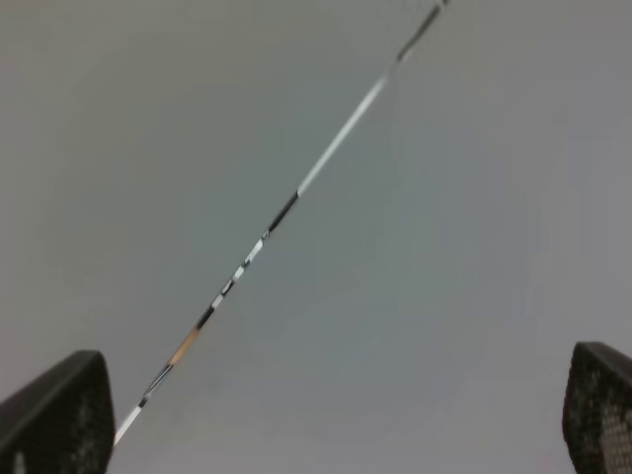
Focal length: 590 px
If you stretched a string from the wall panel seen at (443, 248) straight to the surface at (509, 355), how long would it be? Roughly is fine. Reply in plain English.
The real-world distance between the wall panel seen at (443, 248) and the surface at (509, 355) is approximately 105 mm.
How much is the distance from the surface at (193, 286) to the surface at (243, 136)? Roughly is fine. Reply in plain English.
The segment joining the surface at (193, 286) and the surface at (243, 136) has a length of 130 mm.
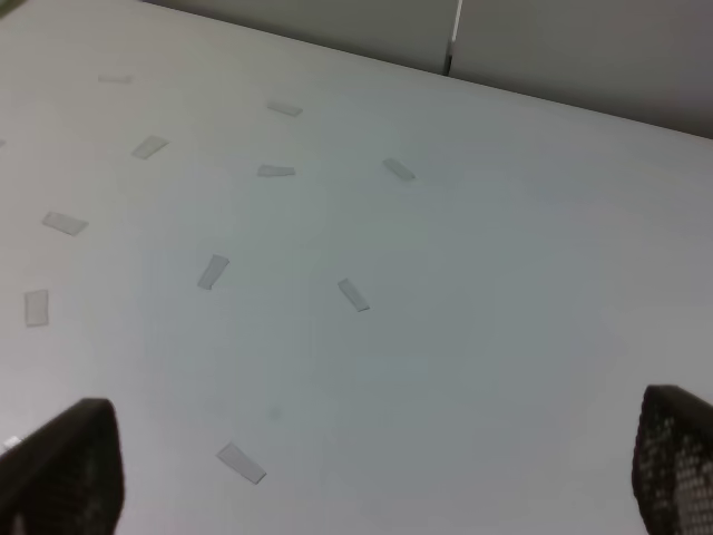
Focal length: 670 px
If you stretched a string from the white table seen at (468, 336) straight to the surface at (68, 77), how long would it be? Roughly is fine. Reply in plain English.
The real-world distance between the white table seen at (468, 336) and the surface at (68, 77) is approximately 421 mm.
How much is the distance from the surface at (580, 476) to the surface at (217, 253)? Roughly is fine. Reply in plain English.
The segment joining the surface at (580, 476) and the surface at (217, 253) has a length of 271 mm.
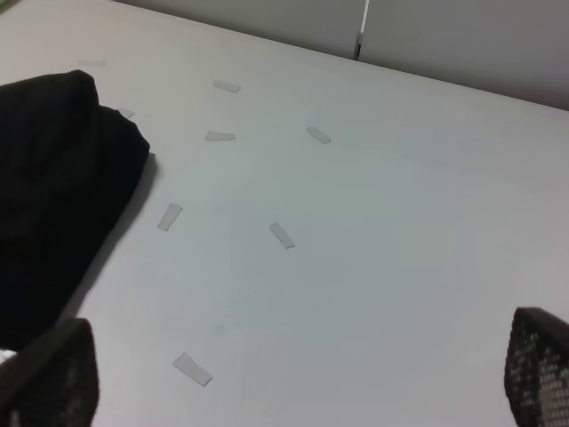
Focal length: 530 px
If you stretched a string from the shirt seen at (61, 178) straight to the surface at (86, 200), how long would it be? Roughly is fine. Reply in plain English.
The real-world distance between the shirt seen at (61, 178) and the surface at (86, 200) is approximately 24 mm.
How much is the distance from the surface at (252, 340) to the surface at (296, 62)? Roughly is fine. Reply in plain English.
The segment joining the surface at (252, 340) and the surface at (296, 62) has a length of 376 mm.
